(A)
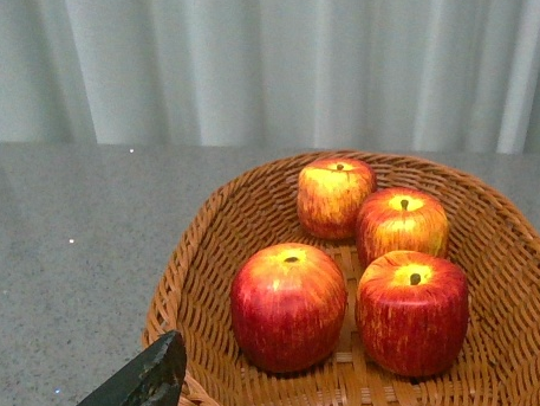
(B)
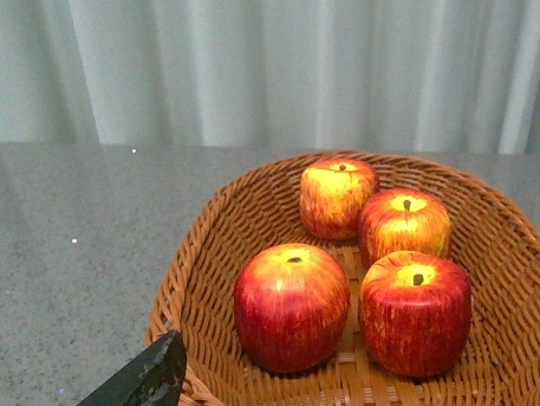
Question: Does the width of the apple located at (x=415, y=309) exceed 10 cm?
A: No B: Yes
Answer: A

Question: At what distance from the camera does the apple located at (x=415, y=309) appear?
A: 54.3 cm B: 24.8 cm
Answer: B

